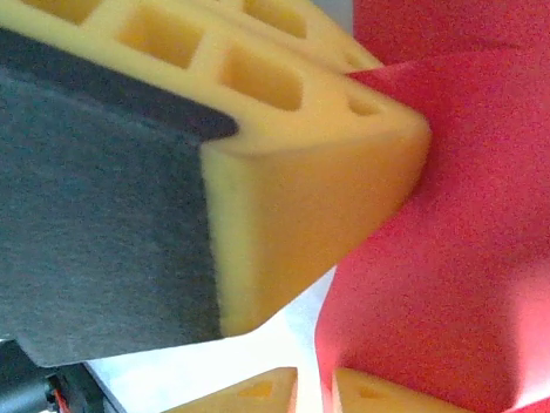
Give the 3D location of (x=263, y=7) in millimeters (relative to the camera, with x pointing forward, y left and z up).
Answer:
(74, 2, 31)

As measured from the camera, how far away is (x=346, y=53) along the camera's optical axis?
0.238 feet

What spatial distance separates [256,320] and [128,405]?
8.83 inches

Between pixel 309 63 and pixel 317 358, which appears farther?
pixel 317 358

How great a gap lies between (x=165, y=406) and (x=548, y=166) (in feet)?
0.64

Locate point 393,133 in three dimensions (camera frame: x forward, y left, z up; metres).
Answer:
(0.062, -0.016, 0.010)

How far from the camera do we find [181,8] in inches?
2.29

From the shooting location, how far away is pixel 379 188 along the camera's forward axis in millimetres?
67

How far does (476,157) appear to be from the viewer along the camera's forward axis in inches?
2.60

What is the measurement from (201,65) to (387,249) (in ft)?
0.15

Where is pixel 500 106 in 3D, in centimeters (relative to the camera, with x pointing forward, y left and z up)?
(6.2, -3.1, 1.4)

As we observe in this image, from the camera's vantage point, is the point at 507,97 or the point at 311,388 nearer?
the point at 507,97

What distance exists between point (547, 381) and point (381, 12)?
6.3 centimetres

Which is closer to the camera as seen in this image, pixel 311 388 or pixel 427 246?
pixel 427 246

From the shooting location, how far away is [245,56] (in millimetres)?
60

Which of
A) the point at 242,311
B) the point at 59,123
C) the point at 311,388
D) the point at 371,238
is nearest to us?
the point at 59,123

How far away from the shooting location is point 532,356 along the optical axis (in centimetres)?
6.5

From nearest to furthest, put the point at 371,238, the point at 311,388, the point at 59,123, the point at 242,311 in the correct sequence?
1. the point at 59,123
2. the point at 242,311
3. the point at 371,238
4. the point at 311,388

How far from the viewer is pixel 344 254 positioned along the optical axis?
0.236 feet

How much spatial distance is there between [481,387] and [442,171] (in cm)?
3.6

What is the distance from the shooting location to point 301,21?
0.242 ft

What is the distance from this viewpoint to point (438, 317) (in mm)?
75
